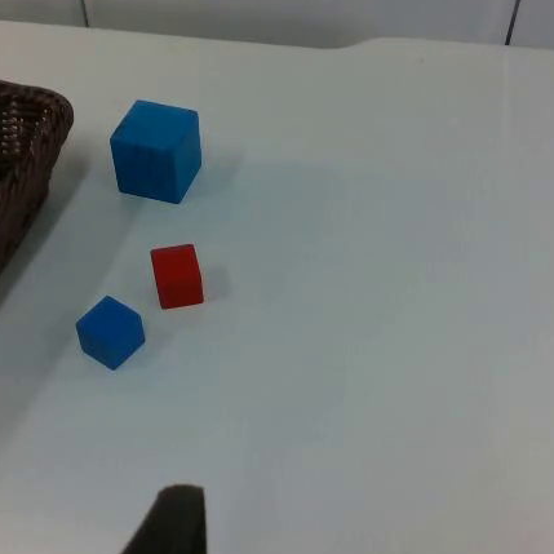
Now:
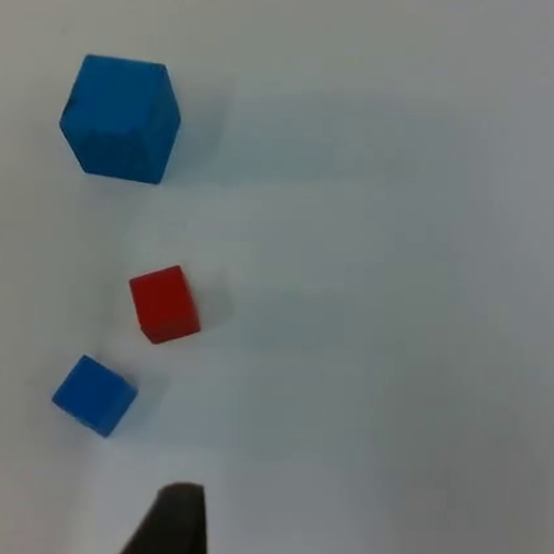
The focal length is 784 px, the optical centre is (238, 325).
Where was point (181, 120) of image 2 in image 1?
[202, 166]
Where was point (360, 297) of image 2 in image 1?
[339, 290]
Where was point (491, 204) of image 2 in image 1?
[447, 236]
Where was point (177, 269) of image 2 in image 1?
[191, 246]
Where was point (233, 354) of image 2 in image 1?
[229, 321]
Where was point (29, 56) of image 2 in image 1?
[84, 117]
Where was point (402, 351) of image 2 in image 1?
[371, 328]
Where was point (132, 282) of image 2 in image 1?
[153, 252]
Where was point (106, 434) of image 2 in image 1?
[114, 367]
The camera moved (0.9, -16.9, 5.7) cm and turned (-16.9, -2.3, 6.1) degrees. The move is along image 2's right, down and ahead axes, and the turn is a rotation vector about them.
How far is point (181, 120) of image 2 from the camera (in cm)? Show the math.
In image 1: (202, 166)
Lens distortion: small
Without the rotation = (202, 166) rotated by (16.9, 2.3, -6.1) degrees = (200, -94)
Shift in y = -94 − 120 = -214 px
Pixels from centre = -94 − 325 = -419 px
Depth = (focal length × move down − pixels from centre × move ahead) ÷ shift = (784 × (-16.9) − (-419) × 5.7) ÷ (-214) = (-13249.6 − (-2388.3)) ÷ (-214) = -10861.3 ÷ (-214) = 50.8 cm
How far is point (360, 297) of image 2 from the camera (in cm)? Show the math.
In image 1: (339, 290)
Lens distortion: small
Without the rotation = (339, 290) rotated by (16.9, 2.3, -6.1) degrees = (361, 34)
Shift in y = 34 − 297 = -263 px
Pixels from centre = 34 − 325 = -291 px
Depth = (focal length × move down − pixels from centre × move ahead) ÷ shift = (784 × (-16.9) − (-291) × 5.7) ÷ (-263) = (-13249.6 − (-1658.7)) ÷ (-263) = -11590.9 ÷ (-263) = 44.1 cm
